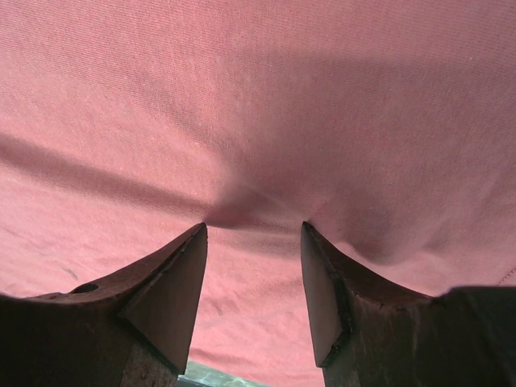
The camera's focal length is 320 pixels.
Straight-line range from the fingertips to the cloth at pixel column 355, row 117: 2.8 inches.
